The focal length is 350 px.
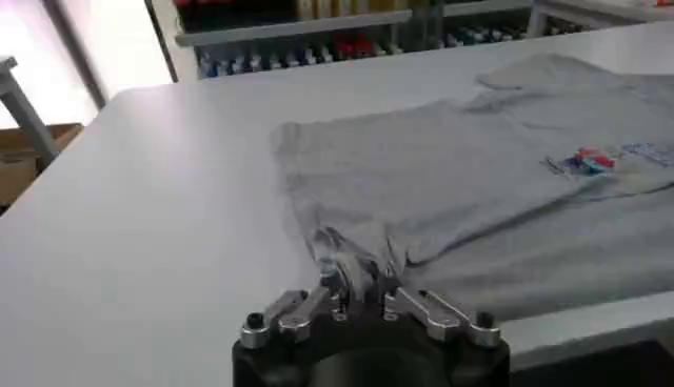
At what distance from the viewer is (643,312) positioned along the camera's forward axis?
223 millimetres

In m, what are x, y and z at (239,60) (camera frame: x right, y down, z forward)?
(-0.403, -0.564, 1.419)

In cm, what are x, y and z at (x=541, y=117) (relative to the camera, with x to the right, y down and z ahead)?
(25.8, -10.2, 43.7)

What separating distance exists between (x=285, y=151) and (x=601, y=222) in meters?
0.31

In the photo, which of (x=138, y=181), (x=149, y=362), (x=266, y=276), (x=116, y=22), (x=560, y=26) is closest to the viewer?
(x=149, y=362)

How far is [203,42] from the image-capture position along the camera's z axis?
126.8 cm

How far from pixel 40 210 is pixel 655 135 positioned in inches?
26.31

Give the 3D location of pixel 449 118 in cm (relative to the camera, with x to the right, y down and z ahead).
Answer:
(14.1, -10.1, 44.1)

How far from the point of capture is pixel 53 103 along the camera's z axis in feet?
6.37

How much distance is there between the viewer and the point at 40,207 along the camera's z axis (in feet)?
1.17

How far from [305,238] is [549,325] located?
18.2 cm

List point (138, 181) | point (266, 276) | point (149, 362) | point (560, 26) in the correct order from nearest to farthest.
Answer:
point (149, 362) → point (266, 276) → point (138, 181) → point (560, 26)

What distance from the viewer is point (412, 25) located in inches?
54.05

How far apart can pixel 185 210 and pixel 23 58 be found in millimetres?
2202

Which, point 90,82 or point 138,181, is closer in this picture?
point 138,181

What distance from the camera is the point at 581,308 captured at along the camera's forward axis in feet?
0.75

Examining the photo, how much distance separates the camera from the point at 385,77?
58.6 centimetres

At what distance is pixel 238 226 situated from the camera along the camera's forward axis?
0.31m

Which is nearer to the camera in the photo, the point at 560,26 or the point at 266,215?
the point at 266,215

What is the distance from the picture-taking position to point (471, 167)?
1.156 feet

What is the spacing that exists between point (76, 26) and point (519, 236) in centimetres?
224.6
